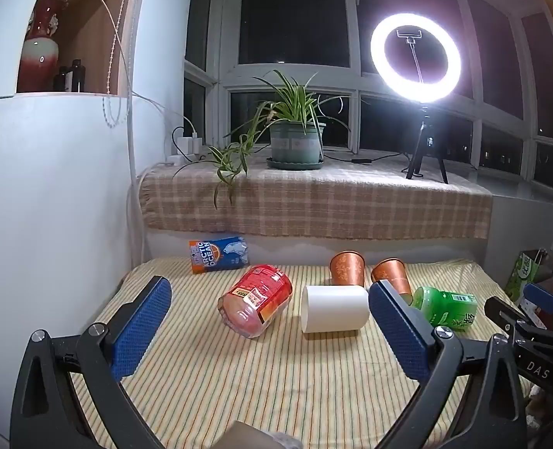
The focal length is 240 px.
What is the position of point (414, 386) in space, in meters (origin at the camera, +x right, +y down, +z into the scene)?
(0.184, 0.217, 0.223)

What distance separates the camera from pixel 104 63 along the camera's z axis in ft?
1.11

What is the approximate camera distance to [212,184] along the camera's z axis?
48.7 centimetres

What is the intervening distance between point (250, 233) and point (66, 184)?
39.1 centimetres

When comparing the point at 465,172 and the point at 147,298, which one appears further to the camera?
the point at 465,172

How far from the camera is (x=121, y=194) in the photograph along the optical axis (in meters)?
0.46

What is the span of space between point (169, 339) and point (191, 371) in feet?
0.23

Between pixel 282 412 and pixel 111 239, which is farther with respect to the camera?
pixel 111 239

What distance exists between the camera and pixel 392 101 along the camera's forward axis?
3.465ft

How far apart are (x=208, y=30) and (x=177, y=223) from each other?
1055mm

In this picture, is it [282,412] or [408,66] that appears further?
[408,66]

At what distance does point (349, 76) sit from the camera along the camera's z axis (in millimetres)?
995

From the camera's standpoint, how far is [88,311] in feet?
1.10

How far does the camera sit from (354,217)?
19.48 inches

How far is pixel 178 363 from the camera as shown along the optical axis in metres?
0.27

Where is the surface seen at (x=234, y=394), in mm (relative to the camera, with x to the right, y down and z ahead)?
(-49, 209, 235)

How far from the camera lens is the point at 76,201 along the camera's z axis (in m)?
0.32

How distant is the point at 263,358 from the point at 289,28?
1.37m

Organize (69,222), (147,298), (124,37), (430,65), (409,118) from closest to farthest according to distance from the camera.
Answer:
(147,298)
(69,222)
(124,37)
(430,65)
(409,118)

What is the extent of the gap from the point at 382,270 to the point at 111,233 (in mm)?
551

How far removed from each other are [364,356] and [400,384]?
72mm

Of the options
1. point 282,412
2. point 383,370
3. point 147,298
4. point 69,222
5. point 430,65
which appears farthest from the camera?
point 430,65

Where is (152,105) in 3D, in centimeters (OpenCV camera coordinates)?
(-33.0, -31.5, 51.5)
